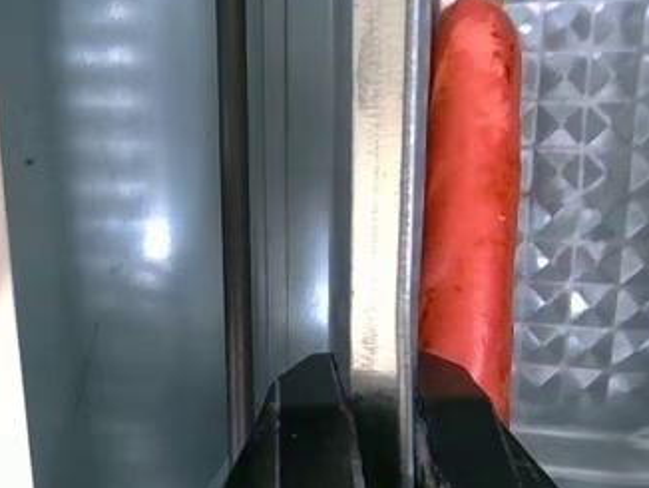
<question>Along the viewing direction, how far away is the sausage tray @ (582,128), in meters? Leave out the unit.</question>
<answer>0.274</answer>
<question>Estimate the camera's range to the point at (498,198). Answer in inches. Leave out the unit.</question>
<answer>4.1</answer>
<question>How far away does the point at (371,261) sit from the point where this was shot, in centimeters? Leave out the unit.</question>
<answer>7.4</answer>
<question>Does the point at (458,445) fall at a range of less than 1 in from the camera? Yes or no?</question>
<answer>No</answer>
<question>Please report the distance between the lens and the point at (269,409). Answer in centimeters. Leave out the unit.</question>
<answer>7.5</answer>
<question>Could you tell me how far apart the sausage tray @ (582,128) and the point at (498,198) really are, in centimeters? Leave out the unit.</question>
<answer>18.4</answer>
